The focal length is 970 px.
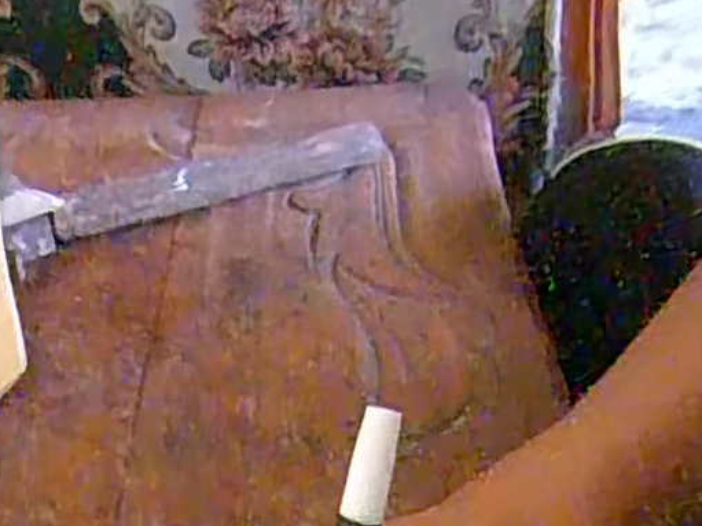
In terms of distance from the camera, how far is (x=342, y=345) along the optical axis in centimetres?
41.9

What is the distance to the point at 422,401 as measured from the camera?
40.3 centimetres

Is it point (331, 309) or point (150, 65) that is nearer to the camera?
point (331, 309)

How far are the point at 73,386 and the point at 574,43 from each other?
0.379 metres

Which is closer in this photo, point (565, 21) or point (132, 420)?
point (132, 420)

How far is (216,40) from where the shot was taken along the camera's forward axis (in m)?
0.613

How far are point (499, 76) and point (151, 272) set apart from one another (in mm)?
273

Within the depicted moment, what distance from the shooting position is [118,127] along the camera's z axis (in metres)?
0.554

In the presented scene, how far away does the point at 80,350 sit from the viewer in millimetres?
408

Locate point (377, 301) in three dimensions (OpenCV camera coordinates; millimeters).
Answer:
(11, 17, 445)

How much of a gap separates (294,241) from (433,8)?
0.199 meters

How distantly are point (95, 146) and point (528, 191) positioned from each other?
27.5cm

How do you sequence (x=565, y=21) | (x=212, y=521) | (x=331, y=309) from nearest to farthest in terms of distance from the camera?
(x=212, y=521)
(x=331, y=309)
(x=565, y=21)

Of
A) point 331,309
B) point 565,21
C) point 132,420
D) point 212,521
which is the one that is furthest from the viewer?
point 565,21

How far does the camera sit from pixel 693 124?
1.479 m

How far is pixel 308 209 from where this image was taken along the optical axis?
498 mm

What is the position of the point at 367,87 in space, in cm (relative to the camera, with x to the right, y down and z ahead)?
(1.0, -11.0, 60.6)

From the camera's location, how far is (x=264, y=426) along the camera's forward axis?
381 mm

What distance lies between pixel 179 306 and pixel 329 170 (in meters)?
0.123

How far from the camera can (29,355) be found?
1.317ft

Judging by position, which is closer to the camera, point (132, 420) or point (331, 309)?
point (132, 420)

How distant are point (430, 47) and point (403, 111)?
53mm

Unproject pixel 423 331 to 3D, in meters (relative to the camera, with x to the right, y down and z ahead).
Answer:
(0.031, 0.030, 0.429)
